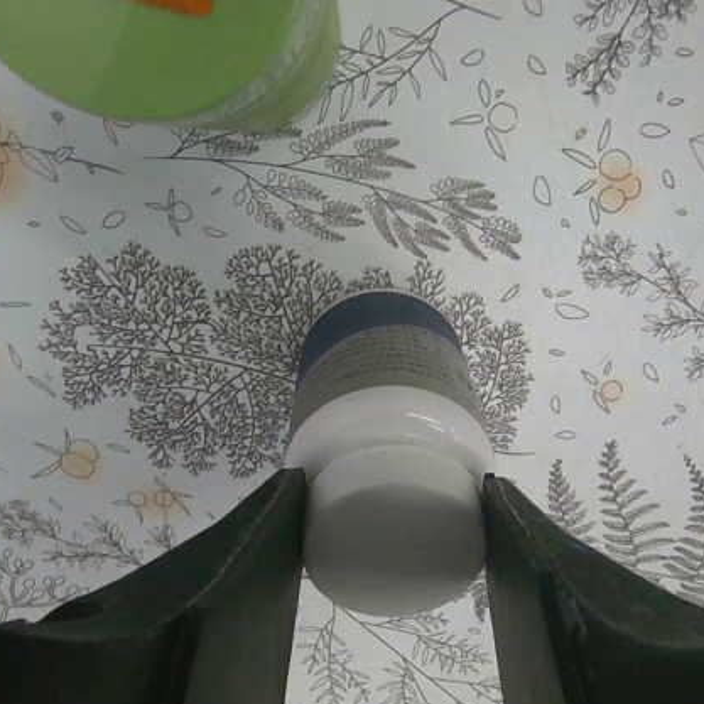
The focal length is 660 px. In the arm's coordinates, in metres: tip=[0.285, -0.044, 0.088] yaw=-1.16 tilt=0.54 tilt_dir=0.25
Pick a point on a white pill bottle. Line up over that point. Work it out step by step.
White pill bottle: pixel (389, 439)
Spot straight below the gripper: (394, 491)
Offset right in the image ≈ -0.002 m
Offset up in the image ≈ 0.015 m
Image right, in the arm's axes = (cos(yaw), sin(yaw)) = (cos(-1.16), sin(-1.16)) = (0.399, -0.917)
Image up, in the arm's axes = (-sin(yaw), cos(yaw)) = (0.917, 0.399)
Move = offset right * image right + offset up * image up = -0.002 * (0.399, -0.917) + 0.015 * (0.917, 0.399) = (0.013, 0.008) m
New position = tip + move = (0.285, -0.044) + (0.013, 0.008) = (0.298, -0.036) m
Length of the move = sqrt(0.013^2 + 0.008^2) = 0.015 m
Lined up already (within 0.02 m)? 0.015 < 0.02, so yes
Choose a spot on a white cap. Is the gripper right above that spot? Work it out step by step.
White cap: pixel (392, 522)
Spot straight below the gripper: (394, 491)
Offset right in the image ≈ -0.002 m
Offset up in the image ≈ 0.002 m
Image right, in the arm's axes = (cos(yaw), sin(yaw)) = (cos(-1.16), sin(-1.16)) = (0.399, -0.917)
Image up, in the arm's axes = (-sin(yaw), cos(yaw)) = (0.917, 0.399)
Move = offset right * image right + offset up * image up = -0.002 * (0.399, -0.917) + 0.002 * (0.917, 0.399) = (0.001, 0.003) m
New position = tip + move = (0.285, -0.044) + (0.001, 0.003) = (0.286, -0.041) m
Length of the move = sqrt(0.001^2 + 0.003^2) = 0.003 m
Lined up (within 0.02 m)? 0.003 < 0.02, so yes
